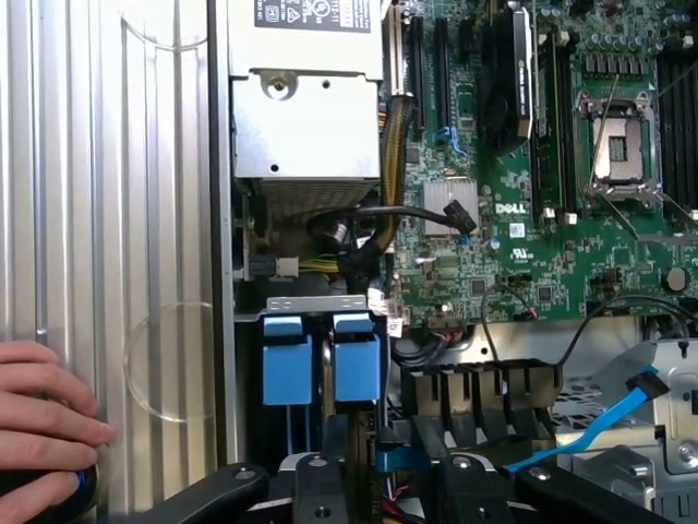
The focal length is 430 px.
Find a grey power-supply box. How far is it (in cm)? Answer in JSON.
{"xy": [304, 110], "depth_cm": 18.5}
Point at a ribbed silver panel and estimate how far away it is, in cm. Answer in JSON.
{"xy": [121, 163], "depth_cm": 33.8}
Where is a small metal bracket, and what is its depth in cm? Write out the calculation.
Pixel: (315, 306)
Opposite edges: (266, 306), (365, 302)
Size in the image = √((365 − 266)² + (306 − 302)²) = 99 px
Physical size ≈ 4.4 cm
Distance = focal length × physical size ÷ size in the image = 430 × 4.4 ÷ 99 = 19.1 cm
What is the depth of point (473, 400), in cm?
27.2
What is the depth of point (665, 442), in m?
0.279
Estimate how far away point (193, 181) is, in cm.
34.6
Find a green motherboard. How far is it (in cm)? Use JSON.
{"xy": [513, 217], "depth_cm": 35.5}
